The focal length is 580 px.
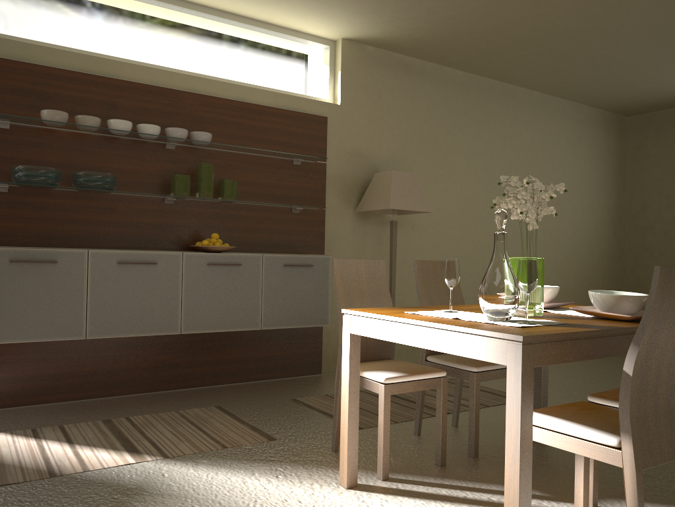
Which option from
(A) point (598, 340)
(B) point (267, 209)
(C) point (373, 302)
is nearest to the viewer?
(A) point (598, 340)

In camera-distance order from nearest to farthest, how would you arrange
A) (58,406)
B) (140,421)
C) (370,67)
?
1. (140,421)
2. (58,406)
3. (370,67)

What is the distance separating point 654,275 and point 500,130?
497 centimetres

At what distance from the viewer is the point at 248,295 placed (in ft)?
14.2

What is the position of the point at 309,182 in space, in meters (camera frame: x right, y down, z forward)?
(-0.24, -0.61, 5.03)

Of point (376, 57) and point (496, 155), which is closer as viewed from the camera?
point (376, 57)

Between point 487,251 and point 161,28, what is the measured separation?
389cm

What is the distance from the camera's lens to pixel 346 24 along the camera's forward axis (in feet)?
16.2

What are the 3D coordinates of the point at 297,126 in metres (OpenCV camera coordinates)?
(-0.34, -1.08, 4.96)

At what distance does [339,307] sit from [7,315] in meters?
2.01

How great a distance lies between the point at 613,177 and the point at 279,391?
18.2 feet

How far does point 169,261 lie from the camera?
13.2ft

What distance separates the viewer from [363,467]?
9.40 ft

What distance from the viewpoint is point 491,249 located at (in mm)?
6353

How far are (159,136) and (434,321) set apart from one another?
2.69 m

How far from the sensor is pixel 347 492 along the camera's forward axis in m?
2.54

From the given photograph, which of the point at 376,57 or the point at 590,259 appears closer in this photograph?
the point at 376,57

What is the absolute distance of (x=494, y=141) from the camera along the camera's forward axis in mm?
6371

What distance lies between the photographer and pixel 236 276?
4.29 metres

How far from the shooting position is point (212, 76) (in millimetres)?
4682

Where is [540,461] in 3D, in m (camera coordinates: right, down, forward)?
(1.04, 1.07, 3.00)

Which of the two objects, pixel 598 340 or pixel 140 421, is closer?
pixel 598 340

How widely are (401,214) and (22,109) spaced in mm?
3200
